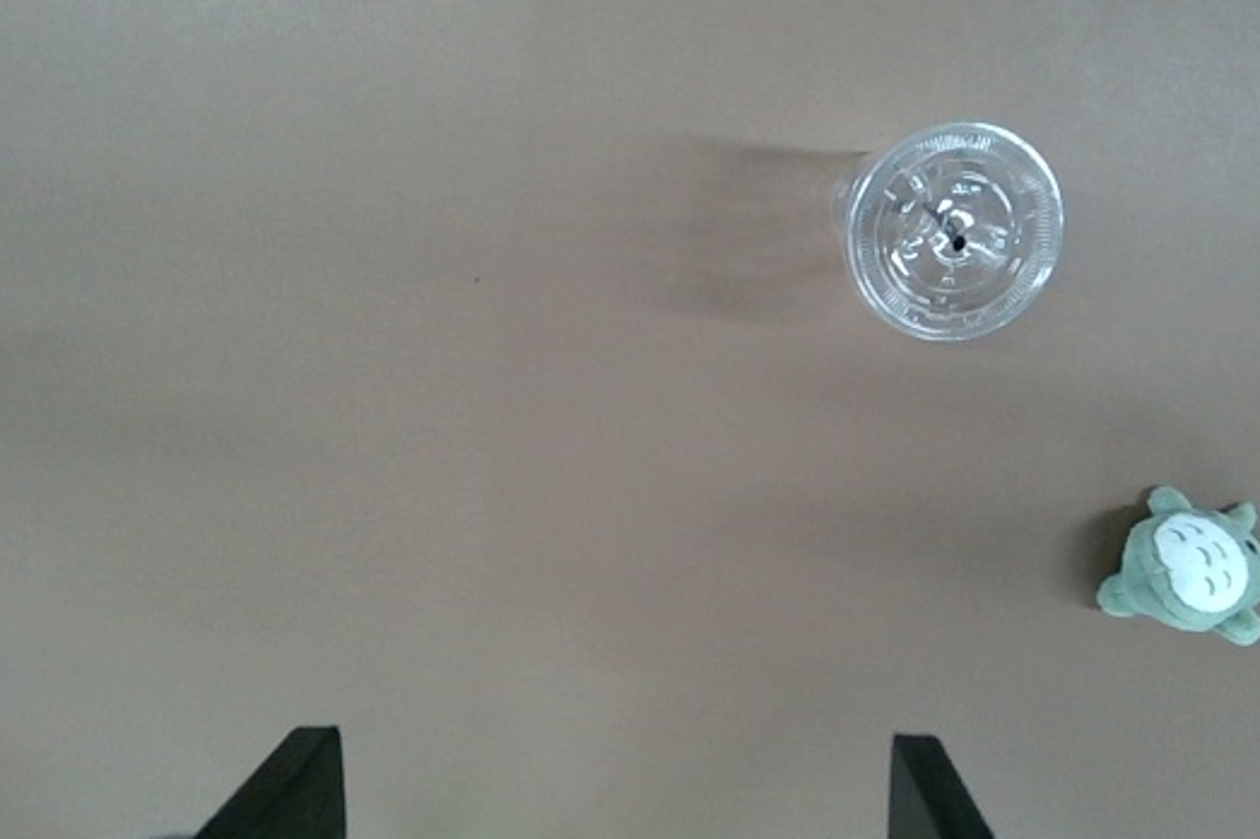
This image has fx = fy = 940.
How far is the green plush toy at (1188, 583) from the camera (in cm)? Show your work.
Actual size ≈ 7.5 cm
Edges: (1178, 628), (1205, 512)
Size in pixels = √((1205 − 1178)² + (628 − 512)²) = 119 px
Depth = focal length × actual size ÷ size in pixels = 940 × 7.5 ÷ 119 = 59.2 cm
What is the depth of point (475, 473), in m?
0.596
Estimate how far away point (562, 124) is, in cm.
53.3
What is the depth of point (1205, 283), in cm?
58.2
